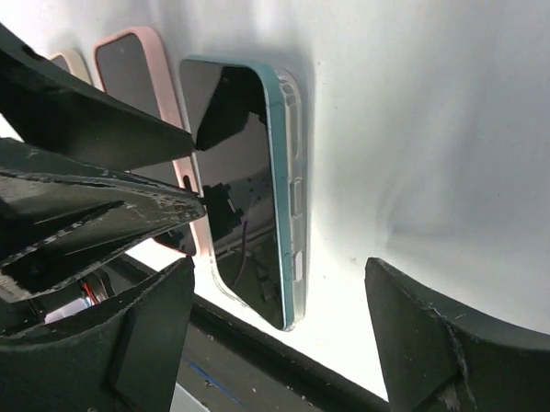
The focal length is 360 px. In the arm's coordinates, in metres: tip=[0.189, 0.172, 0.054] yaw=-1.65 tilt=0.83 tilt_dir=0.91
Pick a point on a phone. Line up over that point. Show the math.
Phone: at (243, 105)
Where the gripper would land: (333, 231)
Gap right in the image ~ -0.033 m
Gap up in the image ~ 0.059 m
Image right, in the arm's axes = (cos(yaw), sin(yaw)) = (cos(-1.65), sin(-1.65)) = (-0.079, -0.997)
Image up, in the arm's axes = (-sin(yaw), cos(yaw)) = (0.997, -0.079)
Move = gap right * image right + gap up * image up = -0.033 * (-0.079, -0.997) + 0.059 * (0.997, -0.079) = (0.061, 0.028) m
New position = tip + move = (0.189, 0.172) + (0.061, 0.028) = (0.250, 0.200) m
Length of the move = sqrt(0.061**2 + 0.028**2) = 0.067 m
Lined up to begin with (within 0.02 m)? 0.067 >= 0.02, so no
